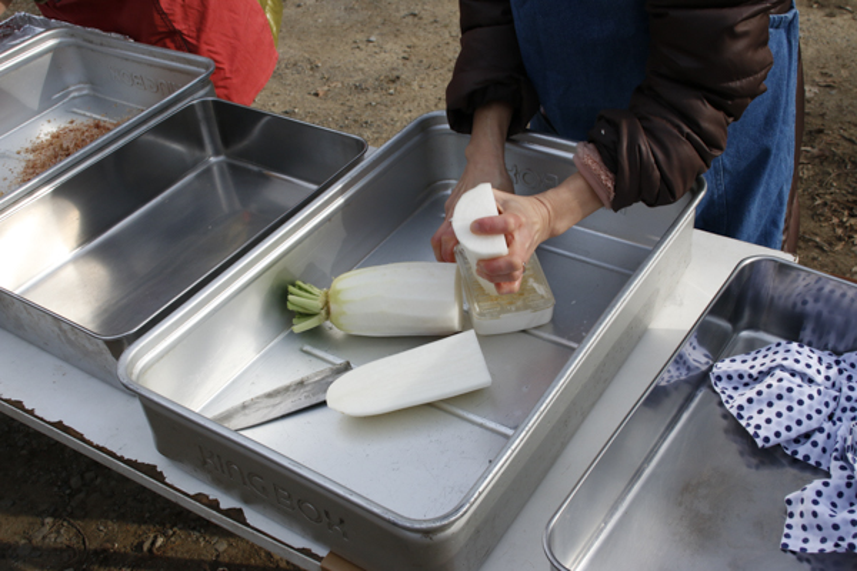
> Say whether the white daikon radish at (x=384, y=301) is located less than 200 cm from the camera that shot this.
Yes.
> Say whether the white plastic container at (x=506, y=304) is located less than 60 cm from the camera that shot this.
No.
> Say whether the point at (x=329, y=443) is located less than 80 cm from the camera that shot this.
No.
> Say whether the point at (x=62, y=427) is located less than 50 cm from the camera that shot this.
No.
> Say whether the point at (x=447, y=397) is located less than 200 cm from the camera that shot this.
Yes.
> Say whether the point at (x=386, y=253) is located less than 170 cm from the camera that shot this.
Yes.
